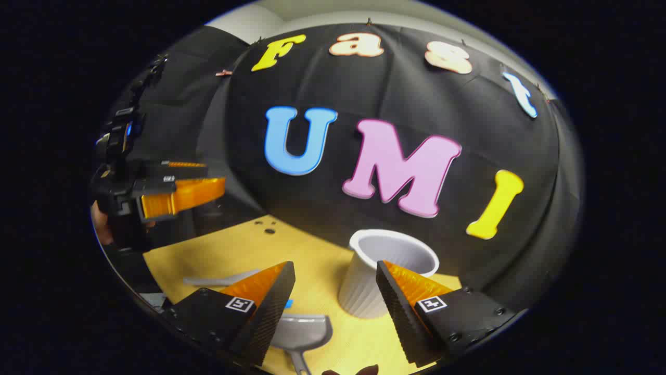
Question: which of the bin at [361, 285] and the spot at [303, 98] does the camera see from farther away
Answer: spot at [303, 98]

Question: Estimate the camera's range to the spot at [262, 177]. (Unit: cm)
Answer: 83

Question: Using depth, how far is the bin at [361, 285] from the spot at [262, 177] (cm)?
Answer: 75

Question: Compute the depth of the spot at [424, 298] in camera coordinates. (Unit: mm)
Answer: 74

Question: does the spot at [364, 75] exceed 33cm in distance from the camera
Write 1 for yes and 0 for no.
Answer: 1

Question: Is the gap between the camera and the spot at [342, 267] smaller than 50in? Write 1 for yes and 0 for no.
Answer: 1

